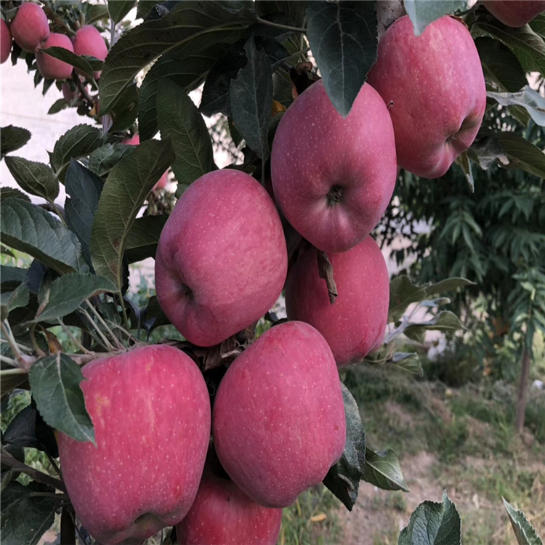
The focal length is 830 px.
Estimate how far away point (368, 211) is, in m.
0.388
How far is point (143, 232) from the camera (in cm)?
44.6
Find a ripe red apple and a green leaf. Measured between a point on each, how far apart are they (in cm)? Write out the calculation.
Ripe red apple: at (280, 415), depth ≈ 38.0 cm
Green leaf: at (125, 204), depth ≈ 40.1 cm
Offset in the image plane ≈ 12.3 cm
Depth offset = 40.1 - 38.0 = 2.1 cm
Total distance = sqrt(offset in the image plane^2 + depth offset^2) = sqrt(12.3^2 + 2.1^2) = 12.5 cm
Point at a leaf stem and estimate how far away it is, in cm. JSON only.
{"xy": [281, 25], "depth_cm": 41.3}
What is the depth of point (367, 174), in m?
0.378
